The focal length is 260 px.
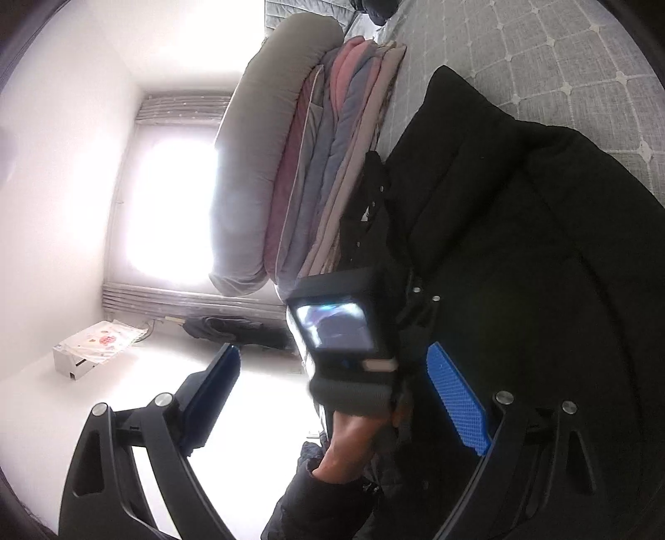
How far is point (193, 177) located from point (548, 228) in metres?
2.706

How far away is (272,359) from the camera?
2263 millimetres

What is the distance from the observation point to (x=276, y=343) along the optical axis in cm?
223.2

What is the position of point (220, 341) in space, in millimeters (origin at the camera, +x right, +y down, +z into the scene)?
(-1007, 564, 2084)

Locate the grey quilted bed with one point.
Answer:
(582, 75)

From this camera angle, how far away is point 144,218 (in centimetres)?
202.3

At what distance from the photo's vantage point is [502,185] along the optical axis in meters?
0.192

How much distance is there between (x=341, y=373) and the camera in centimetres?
18.9

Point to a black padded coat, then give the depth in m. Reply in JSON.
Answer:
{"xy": [520, 233], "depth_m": 0.174}

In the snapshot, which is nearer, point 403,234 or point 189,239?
point 403,234

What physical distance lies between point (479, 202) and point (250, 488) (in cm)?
159.9

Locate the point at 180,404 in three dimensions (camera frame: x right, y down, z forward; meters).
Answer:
(-0.055, 0.046, 0.073)

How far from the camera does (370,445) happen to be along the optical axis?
19.0 cm

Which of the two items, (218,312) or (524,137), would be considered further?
(218,312)

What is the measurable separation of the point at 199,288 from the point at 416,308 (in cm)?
235.4

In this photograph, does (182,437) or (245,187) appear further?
(245,187)

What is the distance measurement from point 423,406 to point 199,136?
2850mm

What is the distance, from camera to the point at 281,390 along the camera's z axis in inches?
74.91

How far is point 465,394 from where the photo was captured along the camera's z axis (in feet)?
0.252
